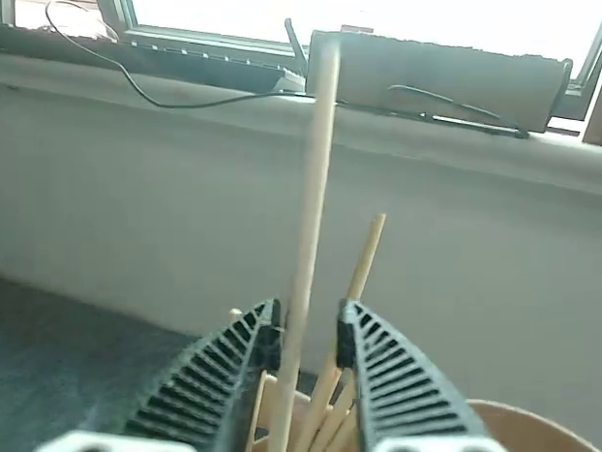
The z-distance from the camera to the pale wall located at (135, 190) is 46.2 cm.
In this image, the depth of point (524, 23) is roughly 56.8 cm.
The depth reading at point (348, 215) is 39.3 cm.
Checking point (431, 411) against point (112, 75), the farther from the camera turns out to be point (112, 75).
